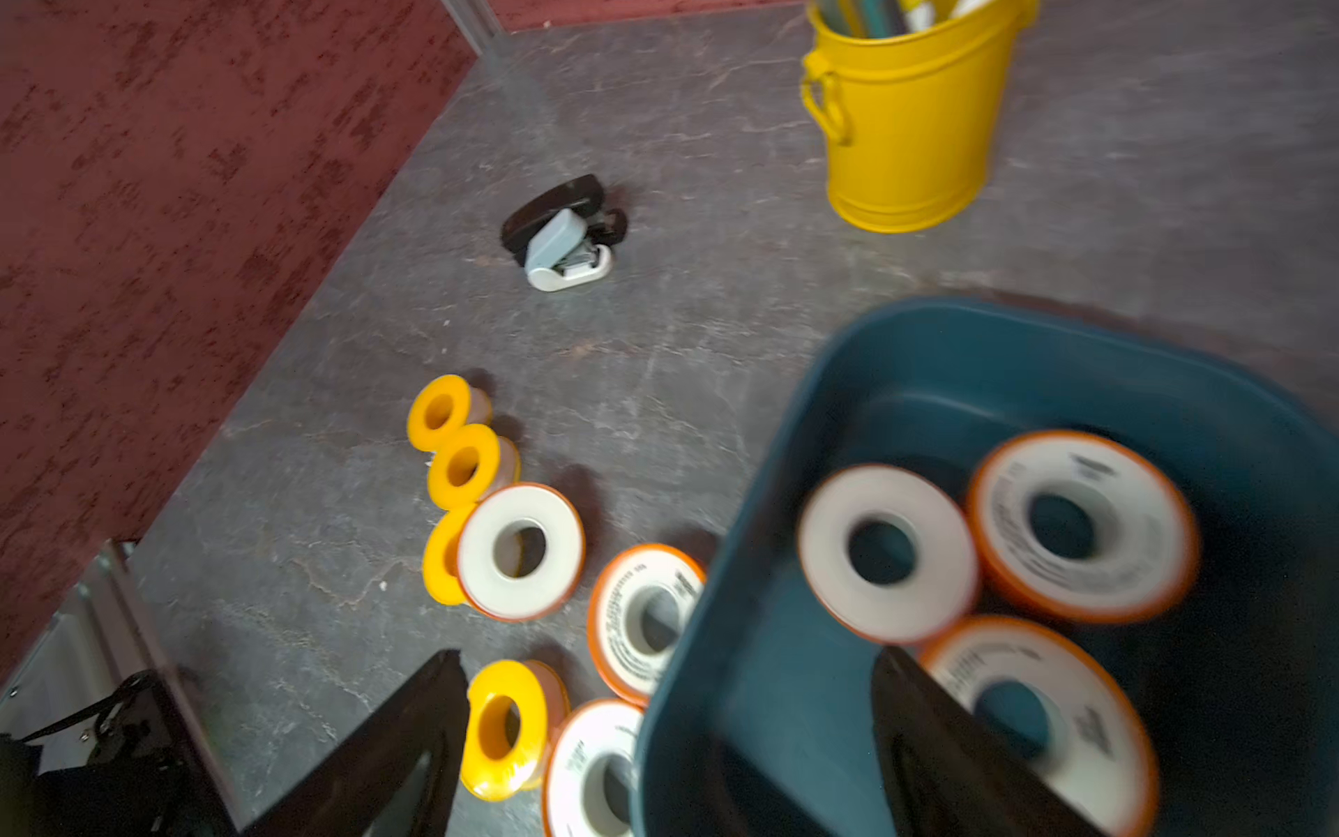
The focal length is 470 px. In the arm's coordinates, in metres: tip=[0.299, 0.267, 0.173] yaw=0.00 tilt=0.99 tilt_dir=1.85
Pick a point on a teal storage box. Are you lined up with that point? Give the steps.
Teal storage box: pixel (941, 361)
Spot straight below the gripper: (789, 675)
Error right in the image: about 0.089 m
Error up in the image: about 0.122 m
Image right, in the arm's axes = (cos(yaw), sin(yaw)) = (cos(0.00), sin(0.00)) = (1.000, 0.000)
Image up, in the arm's axes = (-sin(yaw), cos(yaw)) = (0.000, 1.000)
Move = error right * image right + error up * image up = 0.089 * (1.000, 0.000) + 0.122 * (0.000, 1.000) = (0.089, 0.122) m
Goal = tip + move = (0.299, 0.267) + (0.089, 0.122) = (0.388, 0.389) m
Distance to move = sqrt(0.089^2 + 0.122^2) = 0.151 m
Lined up (within 0.02 m)? 0.151 >= 0.02, so no
